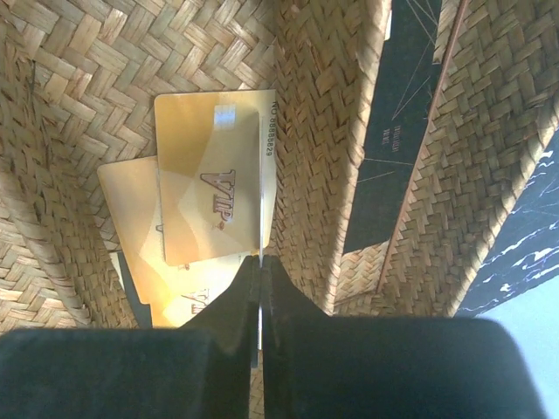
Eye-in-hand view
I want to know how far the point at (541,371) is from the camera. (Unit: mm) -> That's 399 millimetres.
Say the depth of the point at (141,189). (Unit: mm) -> 153 millimetres, roughly.
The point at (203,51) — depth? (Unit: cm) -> 13.0 centimetres or so.
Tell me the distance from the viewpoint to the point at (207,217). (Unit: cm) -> Around 17.4 centimetres.
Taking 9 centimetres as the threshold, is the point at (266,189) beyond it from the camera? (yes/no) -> Yes.
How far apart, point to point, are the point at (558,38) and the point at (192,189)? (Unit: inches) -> About 5.5 inches.
